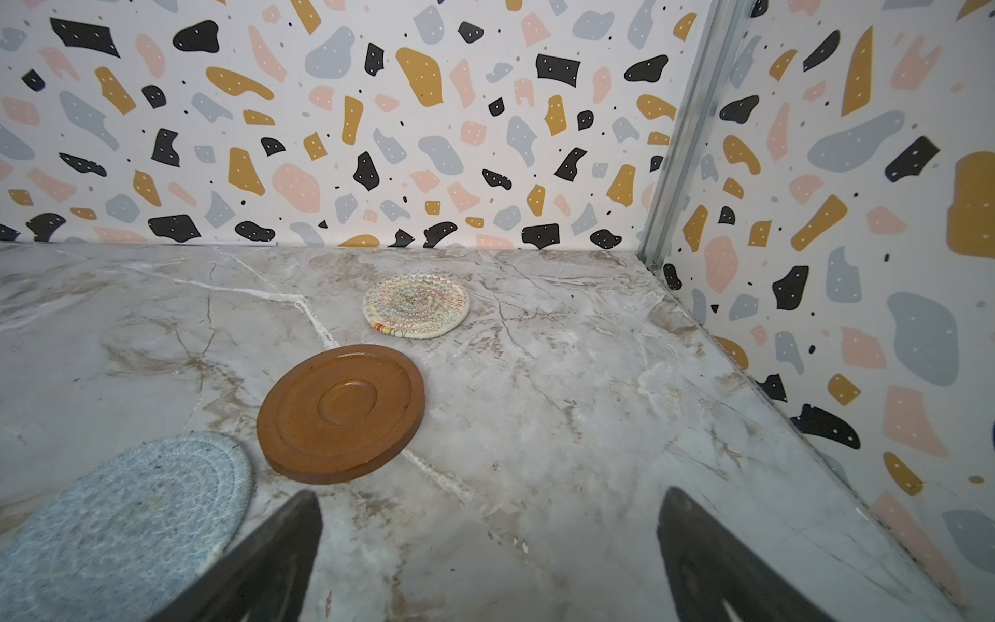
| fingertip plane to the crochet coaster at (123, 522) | 5.5 cm |
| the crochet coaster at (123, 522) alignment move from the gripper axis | left 18.7 cm, down 8.6 cm |
